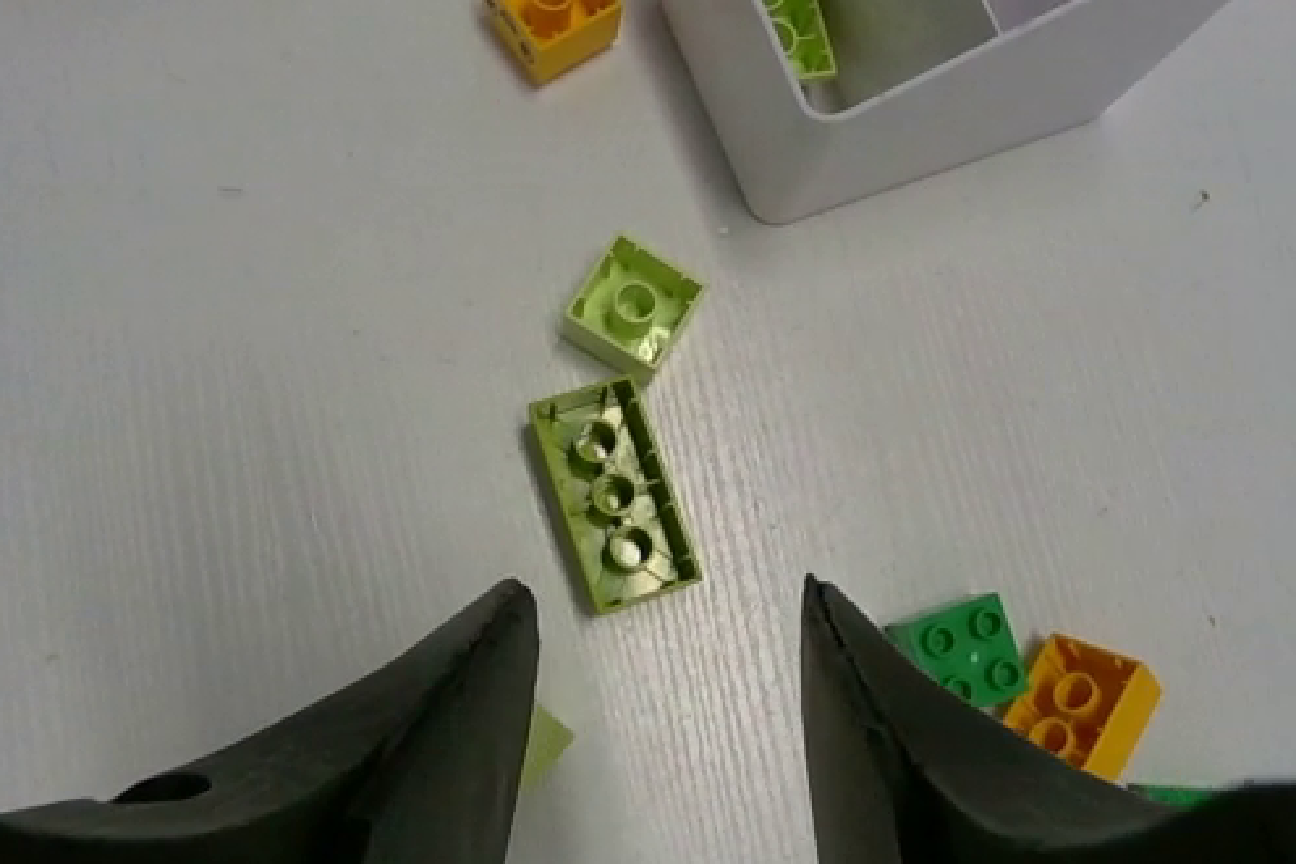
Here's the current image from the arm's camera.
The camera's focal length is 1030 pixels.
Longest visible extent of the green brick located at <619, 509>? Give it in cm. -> I'd put the green brick located at <619, 509> at 6.4 cm.
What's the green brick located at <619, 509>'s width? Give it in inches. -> About 1.3 in.
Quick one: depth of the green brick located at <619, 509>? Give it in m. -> Estimated at 0.305 m.
